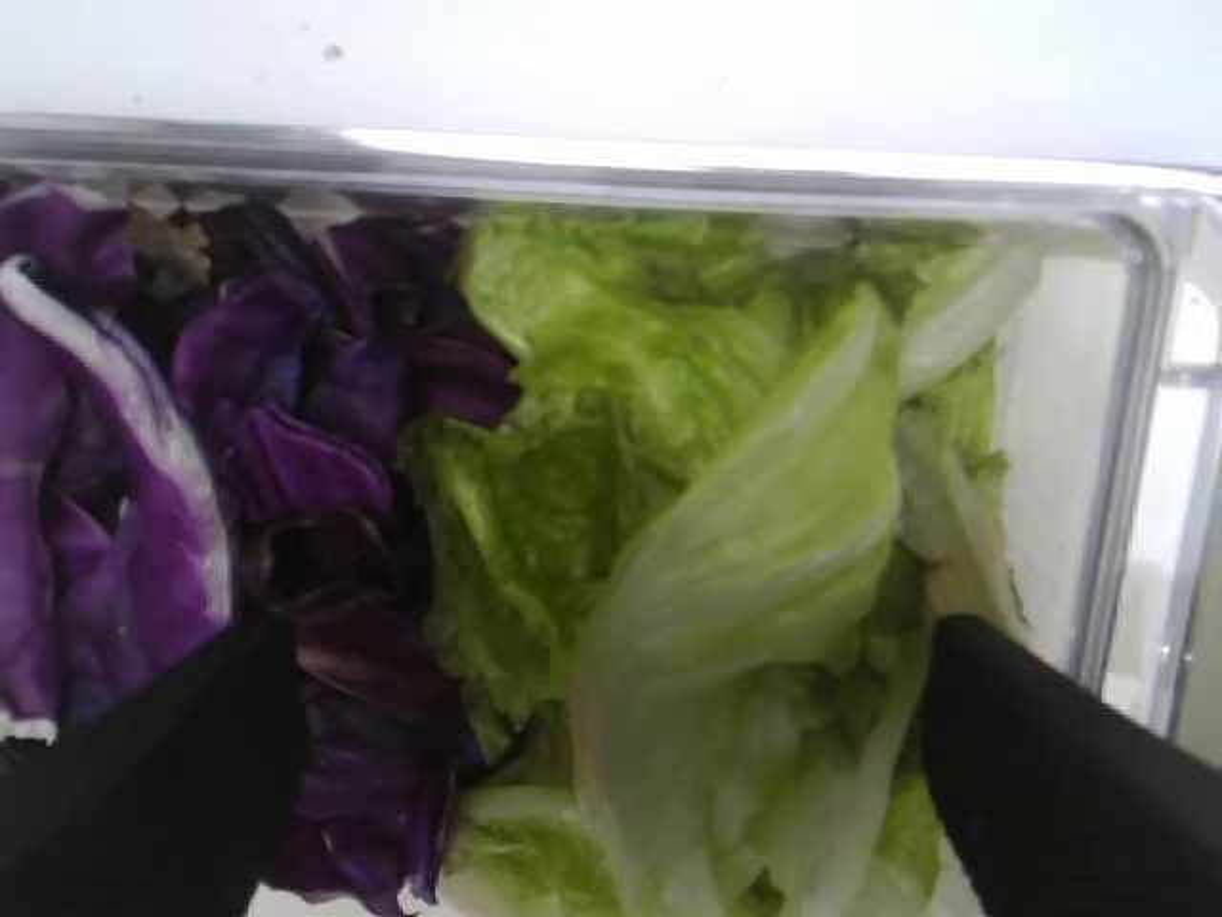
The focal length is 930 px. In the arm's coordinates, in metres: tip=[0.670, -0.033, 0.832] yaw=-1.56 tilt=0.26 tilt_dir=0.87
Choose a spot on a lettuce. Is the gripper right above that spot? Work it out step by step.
Lettuce: at (726, 575)
Spot straight below the gripper: (614, 687)
Error right in the picture ≈ 0.014 m
Error up in the picture ≈ 0.018 m
Picture right, in the arm's axes = (cos(yaw), sin(yaw)) = (cos(-1.56), sin(-1.56)) = (0.011, -1.000)
Picture up, in the arm's axes = (-sin(yaw), cos(yaw)) = (1.000, 0.011)
Move = error right × picture right + error up × picture up = 0.014 × (0.011, -1.000) + 0.018 × (1.000, 0.011) = (0.018, -0.014) m
Target = tip + move = (0.670, -0.033) + (0.018, -0.014) = (0.688, -0.047) m
Distance to move = √(0.018² + (-0.014)²) = 0.023 m
Lined up (within 0.02 m)? 0.023 ≥ 0.02, so no
